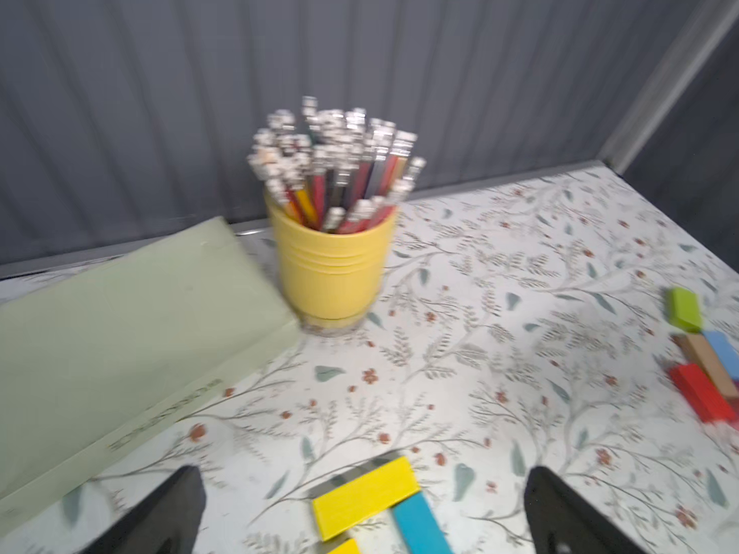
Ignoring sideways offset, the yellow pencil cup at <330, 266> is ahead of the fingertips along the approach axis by 0.201 metres.
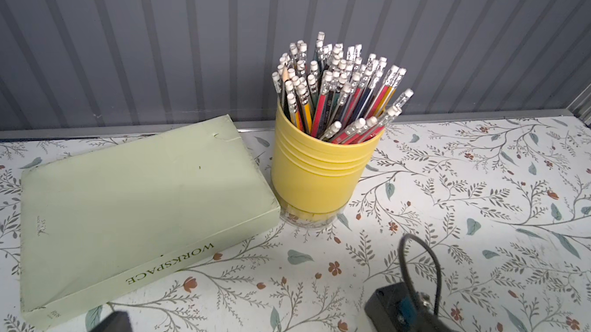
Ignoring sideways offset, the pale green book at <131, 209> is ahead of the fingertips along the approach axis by 0.217 metres.
